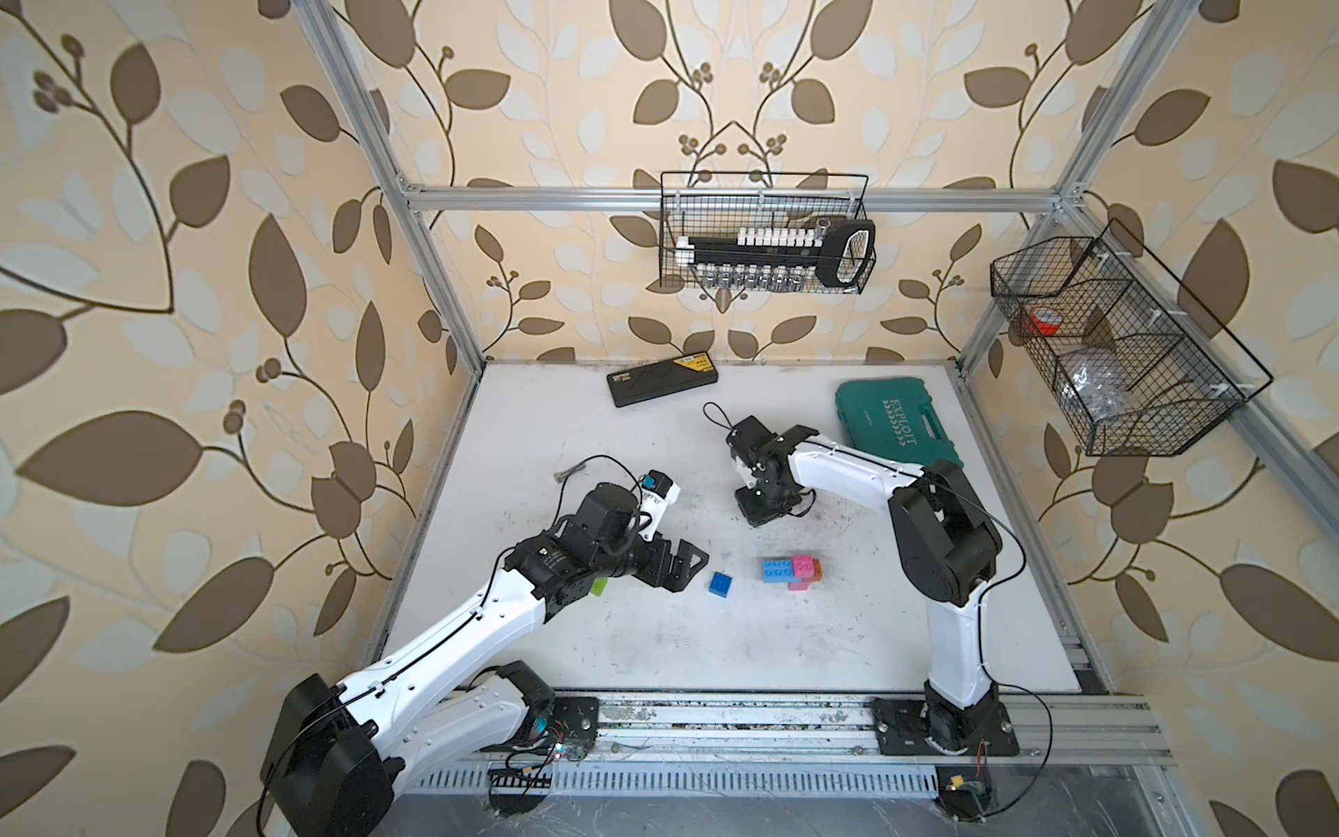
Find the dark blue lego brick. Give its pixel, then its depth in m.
(720, 583), 0.880 m
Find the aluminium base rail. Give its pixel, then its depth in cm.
(622, 727), 76.7 cm
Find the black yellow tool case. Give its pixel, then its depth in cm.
(639, 383), 116.7 cm
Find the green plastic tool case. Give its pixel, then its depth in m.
(897, 418), 1.058 m
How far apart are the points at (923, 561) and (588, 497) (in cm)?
37.2
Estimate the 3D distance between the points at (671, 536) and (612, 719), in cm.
30.6
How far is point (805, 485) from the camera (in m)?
0.702
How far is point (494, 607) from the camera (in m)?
0.510
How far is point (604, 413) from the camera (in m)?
1.167
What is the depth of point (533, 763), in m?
0.737
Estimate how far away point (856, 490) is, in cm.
61.3
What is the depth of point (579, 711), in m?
0.762
